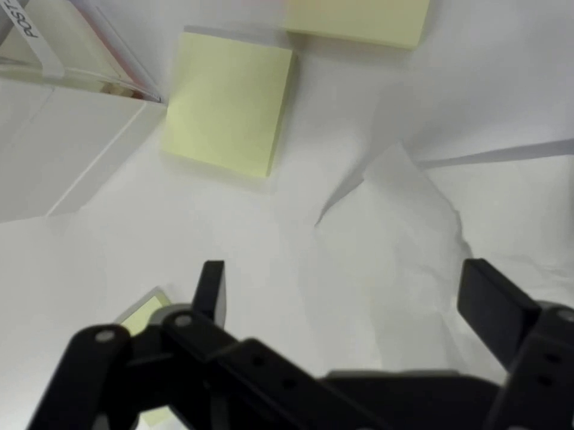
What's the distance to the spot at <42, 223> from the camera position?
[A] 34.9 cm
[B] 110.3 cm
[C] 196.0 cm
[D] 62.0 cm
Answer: A
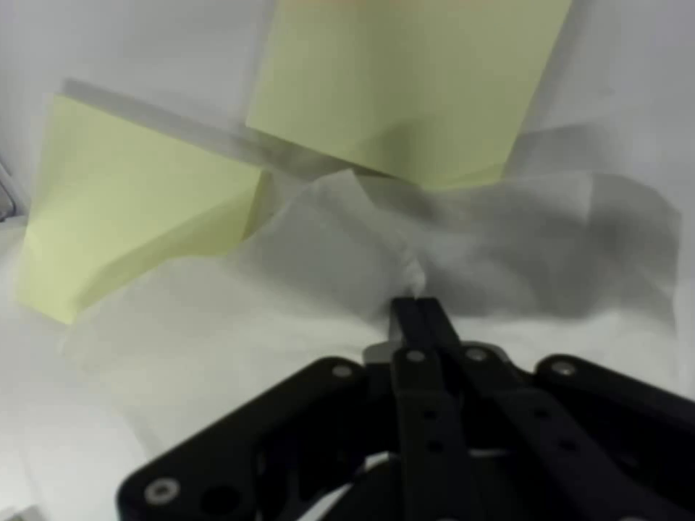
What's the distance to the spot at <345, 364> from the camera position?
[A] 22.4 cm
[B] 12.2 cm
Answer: B
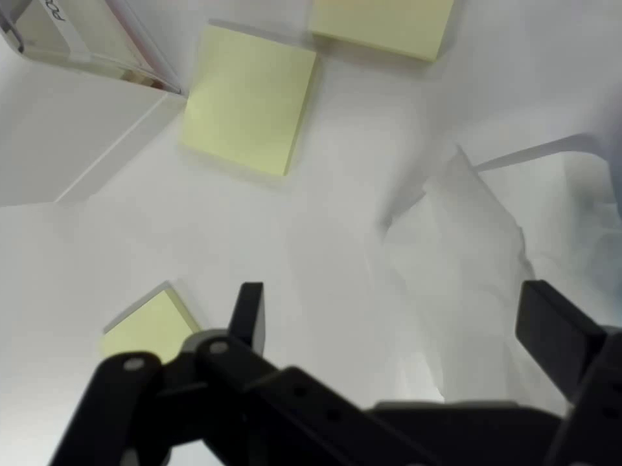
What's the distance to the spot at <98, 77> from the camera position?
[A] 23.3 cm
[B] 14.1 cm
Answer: A
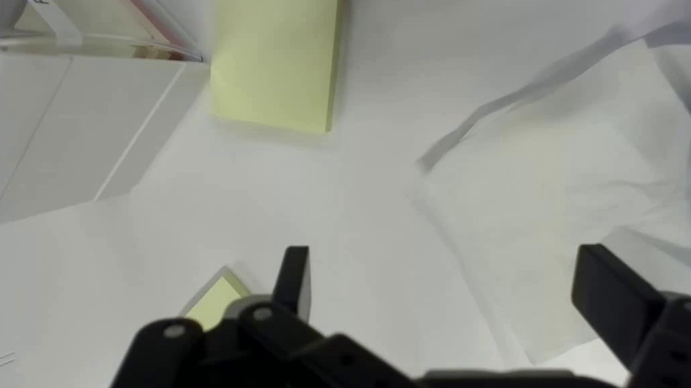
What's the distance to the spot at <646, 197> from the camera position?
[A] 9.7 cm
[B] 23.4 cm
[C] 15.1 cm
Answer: B
